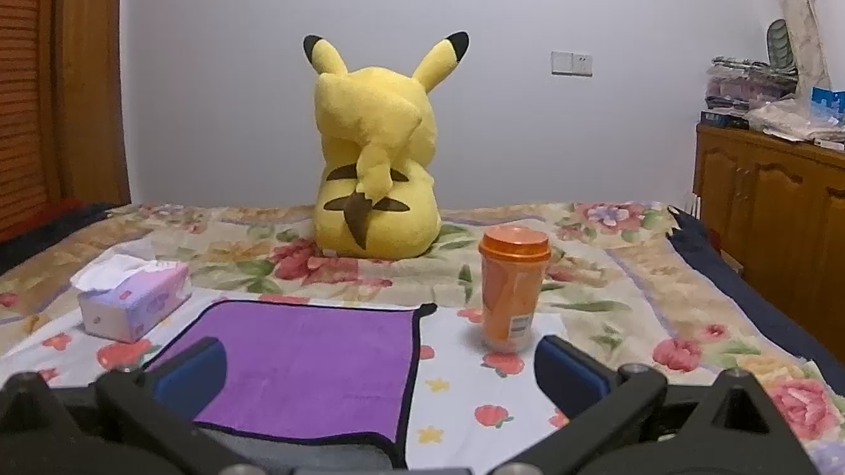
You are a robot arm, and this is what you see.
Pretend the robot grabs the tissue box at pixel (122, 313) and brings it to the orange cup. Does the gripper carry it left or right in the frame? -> right
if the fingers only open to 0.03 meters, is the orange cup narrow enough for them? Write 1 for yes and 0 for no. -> 0
